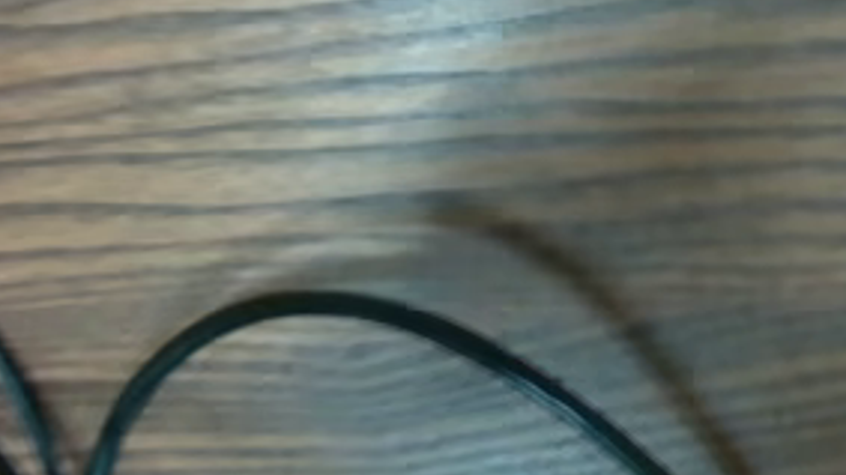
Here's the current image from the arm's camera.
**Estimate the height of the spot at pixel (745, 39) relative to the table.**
Its height is 0.0 centimetres.

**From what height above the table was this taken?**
The camera is at 17.8 centimetres.

